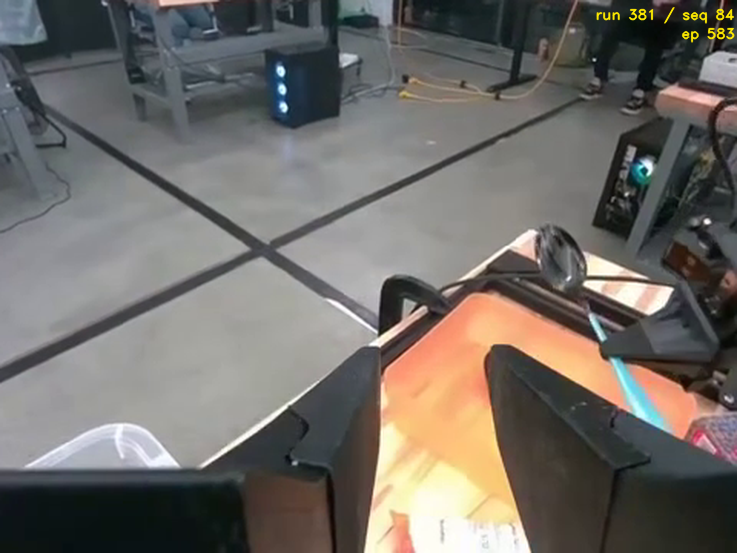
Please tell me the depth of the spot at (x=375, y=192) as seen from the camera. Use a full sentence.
From the viewpoint of this photo, the spot at (x=375, y=192) is 2.82 meters away.
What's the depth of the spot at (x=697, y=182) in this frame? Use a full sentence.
From the viewpoint of this photo, the spot at (x=697, y=182) is 2.35 meters away.
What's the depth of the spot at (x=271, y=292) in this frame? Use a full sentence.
The distance between the lens and the spot at (x=271, y=292) is 2.09 meters.
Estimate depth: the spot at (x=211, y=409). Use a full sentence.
In camera coordinates, the spot at (x=211, y=409) has a depth of 1.61 meters.
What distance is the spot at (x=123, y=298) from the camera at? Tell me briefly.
The camera depth at the spot at (x=123, y=298) is 2.06 meters.
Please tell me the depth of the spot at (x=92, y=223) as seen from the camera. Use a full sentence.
The distance from the camera to the spot at (x=92, y=223) is 2.53 meters.
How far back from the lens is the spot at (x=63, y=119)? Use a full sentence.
The estimated depth of the spot at (x=63, y=119) from the camera is 3.68 meters.
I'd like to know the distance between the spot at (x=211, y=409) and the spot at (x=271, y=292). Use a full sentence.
Measured in 3D, the distance from the spot at (x=211, y=409) to the spot at (x=271, y=292) is 0.61 meters.
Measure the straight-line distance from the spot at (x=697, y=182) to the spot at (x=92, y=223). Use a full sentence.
In the real scene, the spot at (x=697, y=182) and the spot at (x=92, y=223) are separated by 3.00 meters, point to point.
